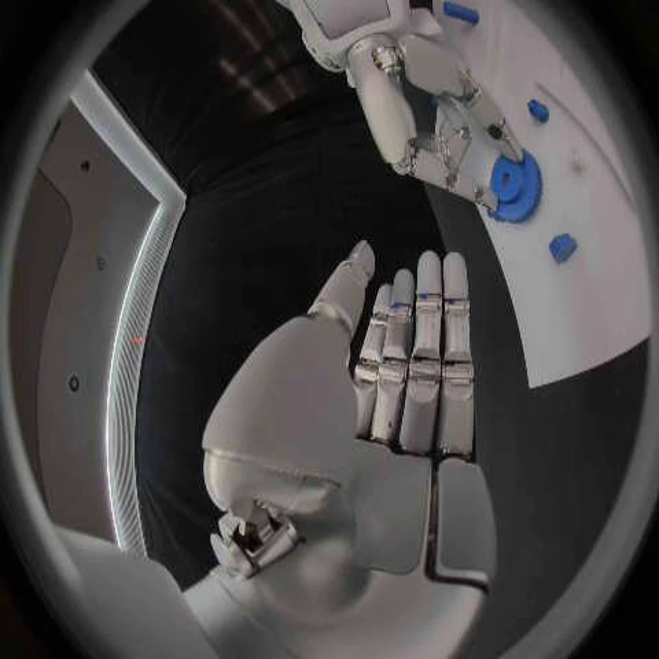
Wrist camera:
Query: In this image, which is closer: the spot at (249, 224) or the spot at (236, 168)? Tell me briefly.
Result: The spot at (249, 224) is closer.
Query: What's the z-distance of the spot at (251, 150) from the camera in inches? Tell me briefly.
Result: 51.2 inches.
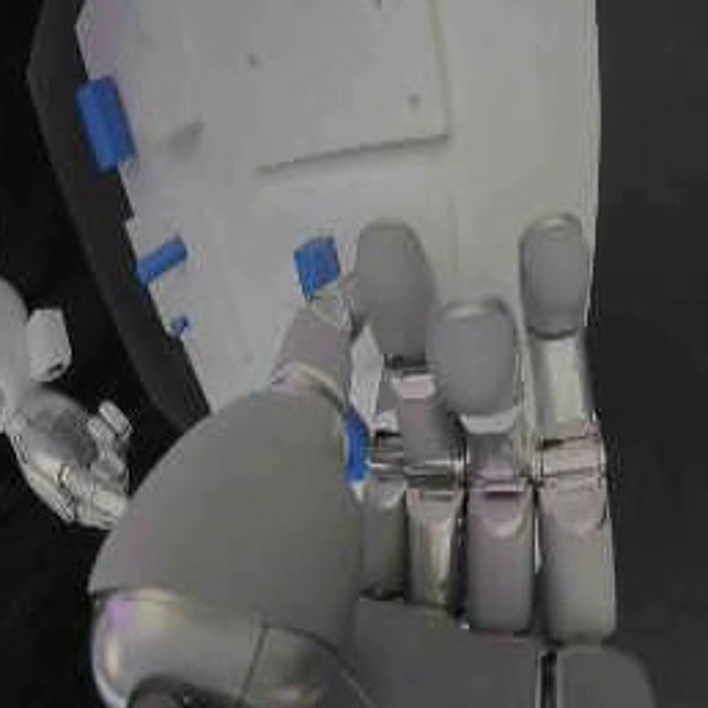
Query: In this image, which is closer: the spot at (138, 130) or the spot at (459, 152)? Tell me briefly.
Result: The spot at (459, 152) is closer.
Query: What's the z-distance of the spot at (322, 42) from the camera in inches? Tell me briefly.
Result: 5.1 inches.
